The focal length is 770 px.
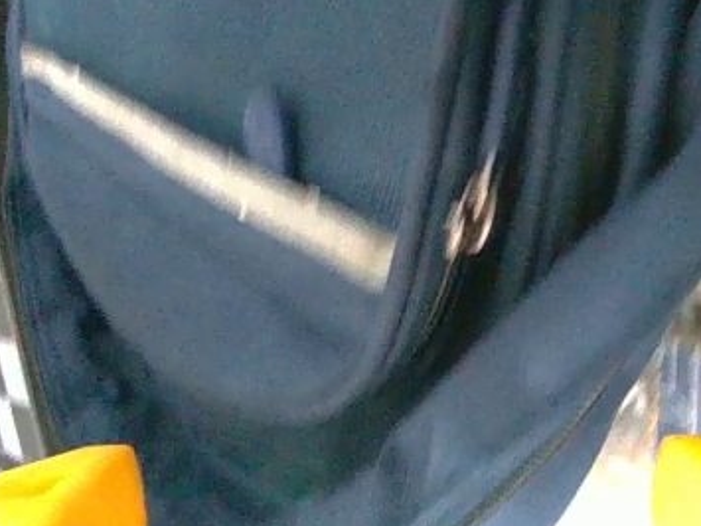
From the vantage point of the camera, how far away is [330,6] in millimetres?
162

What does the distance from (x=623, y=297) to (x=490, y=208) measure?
0.115ft

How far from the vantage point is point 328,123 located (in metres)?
0.170

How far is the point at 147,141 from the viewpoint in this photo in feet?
0.781

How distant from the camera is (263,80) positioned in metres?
0.186

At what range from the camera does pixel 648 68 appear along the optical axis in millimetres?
122

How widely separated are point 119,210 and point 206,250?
57 mm

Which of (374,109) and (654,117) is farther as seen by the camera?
(374,109)

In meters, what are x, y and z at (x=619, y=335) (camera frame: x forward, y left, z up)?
(0.119, -0.042, -0.011)

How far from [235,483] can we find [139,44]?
0.136 meters

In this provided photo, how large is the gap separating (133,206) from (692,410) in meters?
0.177

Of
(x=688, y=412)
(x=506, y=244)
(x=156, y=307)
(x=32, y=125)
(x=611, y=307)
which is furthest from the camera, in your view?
(x=32, y=125)

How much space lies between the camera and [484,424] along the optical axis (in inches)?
5.30

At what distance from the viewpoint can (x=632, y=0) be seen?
12.2cm

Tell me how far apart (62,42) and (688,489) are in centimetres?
26.4

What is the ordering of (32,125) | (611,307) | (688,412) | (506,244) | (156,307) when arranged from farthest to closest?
(32,125) → (156,307) → (688,412) → (506,244) → (611,307)

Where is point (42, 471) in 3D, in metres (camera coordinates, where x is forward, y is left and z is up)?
(0.088, 0.033, -0.022)

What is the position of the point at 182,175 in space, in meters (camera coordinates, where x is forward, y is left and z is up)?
(0.223, 0.048, 0.026)

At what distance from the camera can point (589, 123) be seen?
130 millimetres

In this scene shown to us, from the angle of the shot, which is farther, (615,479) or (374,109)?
(615,479)

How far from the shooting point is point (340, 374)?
0.596 ft

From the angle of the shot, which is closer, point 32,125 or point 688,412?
point 688,412

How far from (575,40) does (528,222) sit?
0.035 m
